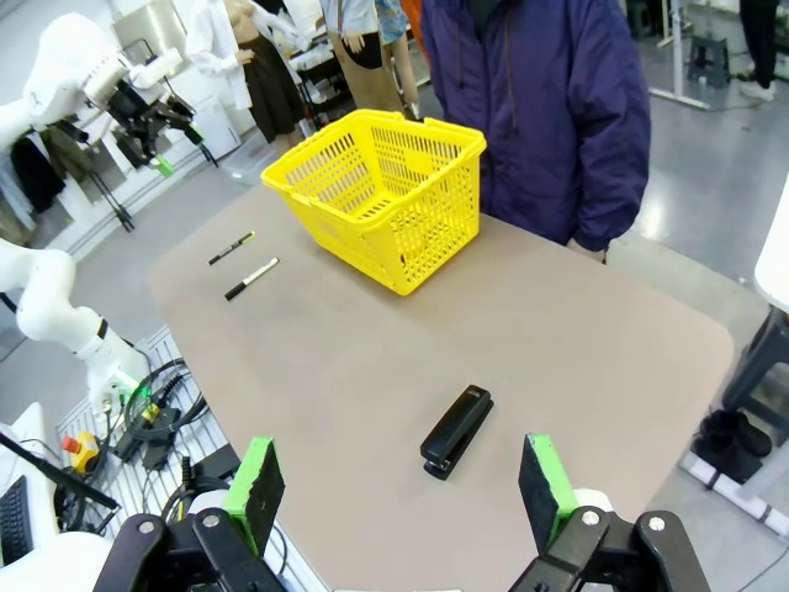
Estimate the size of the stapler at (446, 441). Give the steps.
True size ≈ 12.2 cm
Opposite edges: (427, 471), (481, 387)
Apparent size = sqrt((481 - 427)^2 + (471 - 387)^2) = 100 px
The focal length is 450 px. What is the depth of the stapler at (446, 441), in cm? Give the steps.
Depth = focal length * true size / apparent size = 450 * 12.2 / 100 = 54.9 cm
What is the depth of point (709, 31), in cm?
267.1
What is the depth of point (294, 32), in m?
2.106
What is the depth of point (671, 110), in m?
2.489
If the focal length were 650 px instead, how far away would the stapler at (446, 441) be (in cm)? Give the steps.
Depth = focal length * true size / apparent size = 650 * 12.2 / 100 = 79.3 cm
